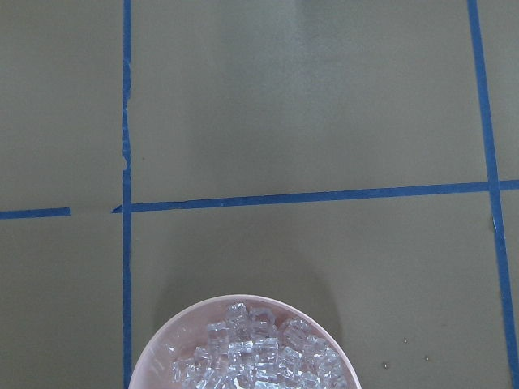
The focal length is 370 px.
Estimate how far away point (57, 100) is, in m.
0.47
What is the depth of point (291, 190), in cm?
42.1
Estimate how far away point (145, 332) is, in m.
0.43
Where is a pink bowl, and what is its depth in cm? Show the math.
Pixel: (175, 331)
Opposite edges: (148, 341), (336, 341)
Size in pixels = 336 - 148 = 188 px
True size ~ 16.0 cm
Depth = focal length * true size / size in pixels = 370 * 16.0 / 188 = 31.5 cm
